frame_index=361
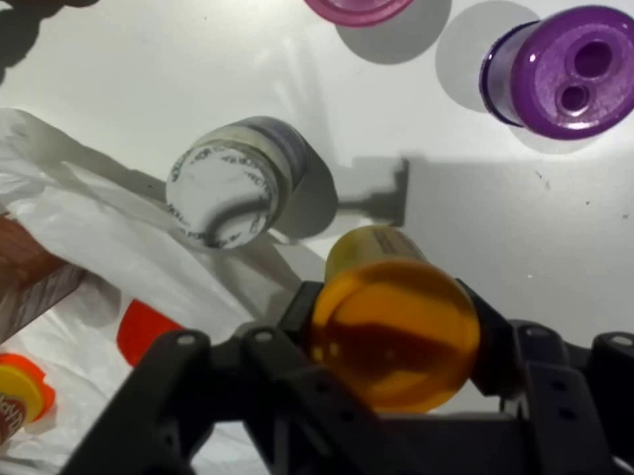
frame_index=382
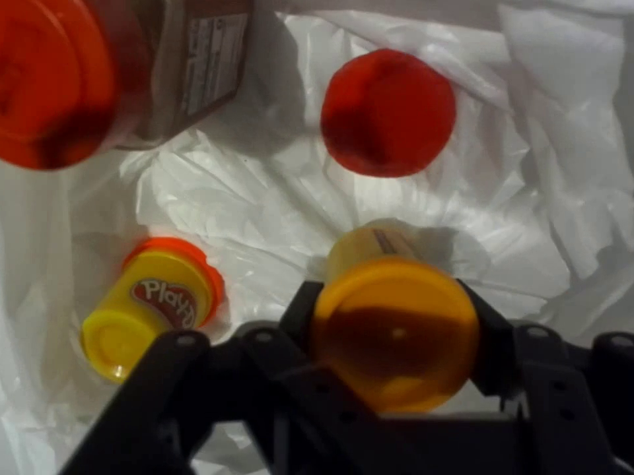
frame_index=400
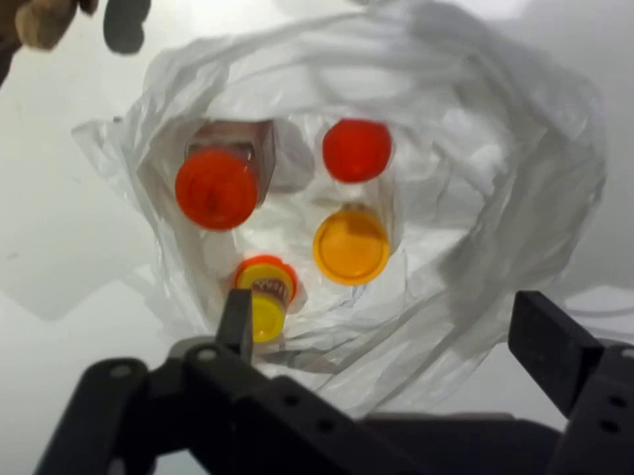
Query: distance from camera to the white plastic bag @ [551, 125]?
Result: 10.4 in
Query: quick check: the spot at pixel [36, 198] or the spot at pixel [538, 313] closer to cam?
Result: The spot at pixel [538, 313]
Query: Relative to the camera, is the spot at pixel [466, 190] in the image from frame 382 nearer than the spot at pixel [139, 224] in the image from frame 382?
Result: Yes
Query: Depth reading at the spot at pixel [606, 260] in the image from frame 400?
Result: 15.4 in
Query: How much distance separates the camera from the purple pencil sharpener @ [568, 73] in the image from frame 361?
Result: 6.8 in
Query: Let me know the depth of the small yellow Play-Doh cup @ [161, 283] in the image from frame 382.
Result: 8.1 in
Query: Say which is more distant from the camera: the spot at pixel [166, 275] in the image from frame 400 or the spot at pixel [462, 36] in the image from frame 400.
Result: The spot at pixel [166, 275] in the image from frame 400
